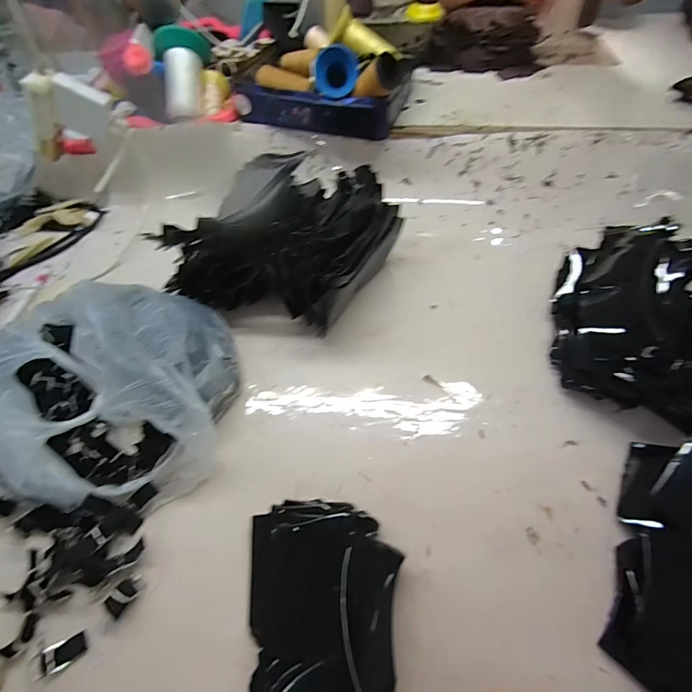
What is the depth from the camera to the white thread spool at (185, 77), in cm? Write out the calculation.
Opposite edges: (179, 25), (192, 118)
True span parallel to the image plane ≈ 15.6 cm
Span in pixels = √((192 − 179)² + (118 − 25)²) = 94 px
Focal length ≈ 390 px
Depth = focal length × true span ÷ span in pixels = 390 × 15.6 ÷ 94 = 64.7 cm
